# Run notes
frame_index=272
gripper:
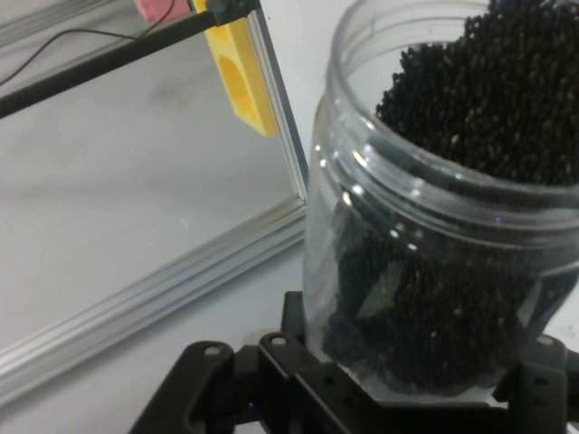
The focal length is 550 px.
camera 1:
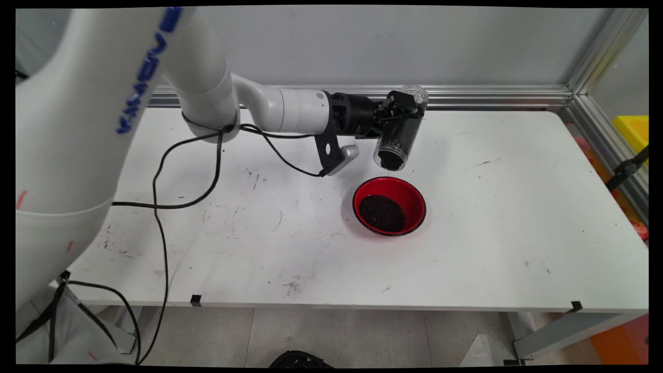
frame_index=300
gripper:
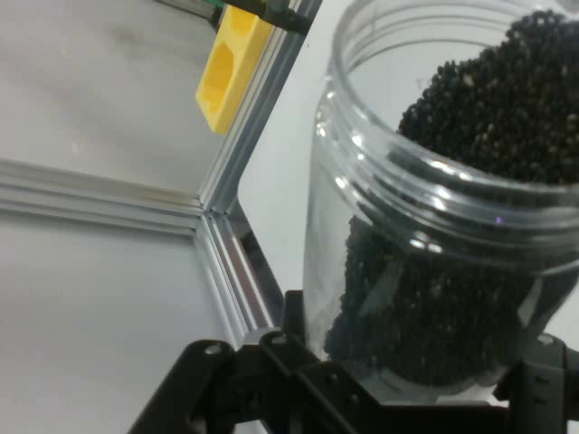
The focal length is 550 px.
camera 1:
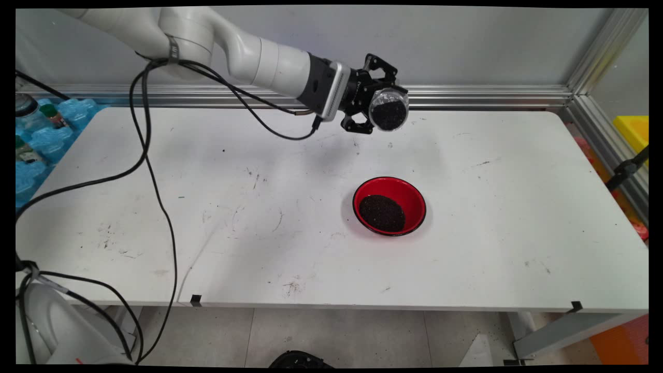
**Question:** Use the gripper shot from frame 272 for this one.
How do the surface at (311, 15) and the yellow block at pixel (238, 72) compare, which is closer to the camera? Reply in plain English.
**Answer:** The surface at (311, 15) is closer to the camera.

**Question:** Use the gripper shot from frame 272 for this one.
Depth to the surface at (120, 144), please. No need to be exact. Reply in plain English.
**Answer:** Roughly 151 cm from the viewpoint.

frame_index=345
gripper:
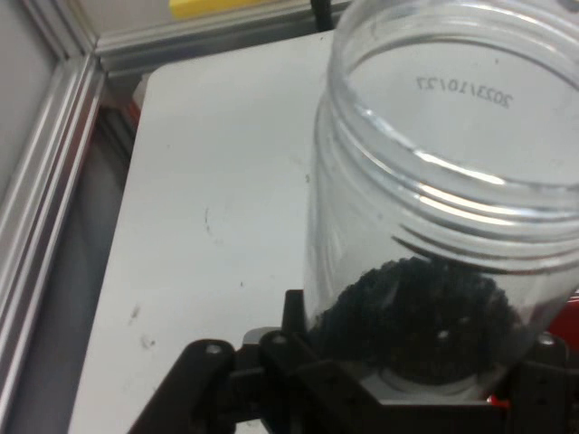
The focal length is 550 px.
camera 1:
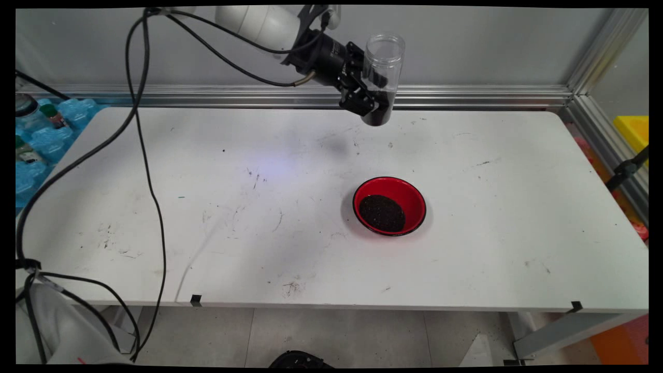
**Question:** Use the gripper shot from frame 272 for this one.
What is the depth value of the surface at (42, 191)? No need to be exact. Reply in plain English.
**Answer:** Roughly 140 cm from the viewpoint.

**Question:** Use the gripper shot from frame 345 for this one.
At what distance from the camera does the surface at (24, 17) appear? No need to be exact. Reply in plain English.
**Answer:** Looks like 84 cm.

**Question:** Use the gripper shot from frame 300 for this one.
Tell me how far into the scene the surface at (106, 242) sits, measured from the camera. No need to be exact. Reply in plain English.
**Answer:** It's about 91 cm away.

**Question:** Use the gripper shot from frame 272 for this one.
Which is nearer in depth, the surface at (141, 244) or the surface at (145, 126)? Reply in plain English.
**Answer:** The surface at (141, 244) sits closer.

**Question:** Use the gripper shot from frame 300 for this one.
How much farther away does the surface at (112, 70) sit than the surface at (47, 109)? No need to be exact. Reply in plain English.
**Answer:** Around 30 cm deeper.

